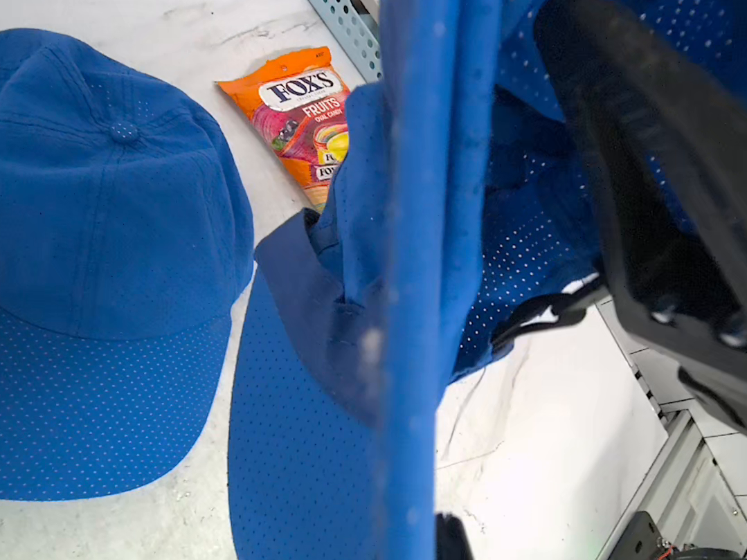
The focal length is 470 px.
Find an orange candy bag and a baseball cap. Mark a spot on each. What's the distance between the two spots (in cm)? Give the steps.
Orange candy bag: pixel (291, 97), depth ~ 43.6 cm
Baseball cap: pixel (51, 374), depth ~ 25.3 cm
Difference across the image ~ 22.6 cm
Depth difference = 43.6 - 25.3 = 18.3 cm
Straight-line distance = sqrt(difference across the image**2 + depth difference**2) = sqrt(22.6**2 + 18.3**2) = 29.1 cm
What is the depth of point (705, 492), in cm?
61.2
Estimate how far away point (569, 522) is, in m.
0.474
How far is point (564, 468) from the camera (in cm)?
49.8
